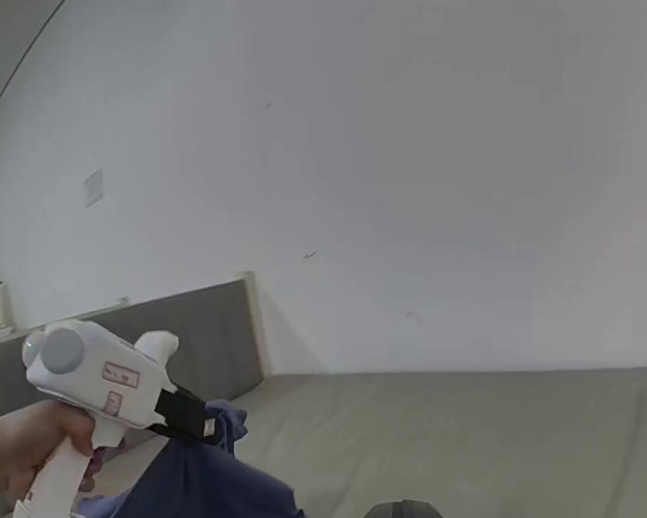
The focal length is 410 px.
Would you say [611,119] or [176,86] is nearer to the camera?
[611,119]

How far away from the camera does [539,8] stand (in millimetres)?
914

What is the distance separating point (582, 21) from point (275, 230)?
1155mm

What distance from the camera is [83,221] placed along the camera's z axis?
7.205 ft

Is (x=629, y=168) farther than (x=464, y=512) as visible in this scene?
Yes

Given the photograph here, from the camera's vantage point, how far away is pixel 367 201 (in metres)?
1.247

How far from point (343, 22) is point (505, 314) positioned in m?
1.055

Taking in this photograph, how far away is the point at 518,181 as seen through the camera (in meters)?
1.000

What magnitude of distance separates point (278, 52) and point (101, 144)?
1218mm

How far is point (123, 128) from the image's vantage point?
6.247ft

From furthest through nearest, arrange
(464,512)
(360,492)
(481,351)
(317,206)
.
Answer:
(317,206) > (481,351) > (360,492) > (464,512)

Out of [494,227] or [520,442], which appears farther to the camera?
[494,227]

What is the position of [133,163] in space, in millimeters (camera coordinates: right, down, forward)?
(-916, -479, 1870)

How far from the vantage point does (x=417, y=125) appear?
114.1 centimetres

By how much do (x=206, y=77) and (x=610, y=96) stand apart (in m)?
1.431

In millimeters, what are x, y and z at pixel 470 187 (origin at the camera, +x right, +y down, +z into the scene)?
(392, -204, 1072)

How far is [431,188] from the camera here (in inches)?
44.62

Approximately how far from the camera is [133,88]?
185.9 centimetres

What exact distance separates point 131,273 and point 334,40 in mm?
1414

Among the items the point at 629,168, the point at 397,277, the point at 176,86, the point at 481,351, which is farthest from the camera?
the point at 176,86

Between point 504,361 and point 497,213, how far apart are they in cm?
41.5

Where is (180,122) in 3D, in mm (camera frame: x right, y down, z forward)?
(-617, -591, 1677)

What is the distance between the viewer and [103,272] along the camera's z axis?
6.937 feet
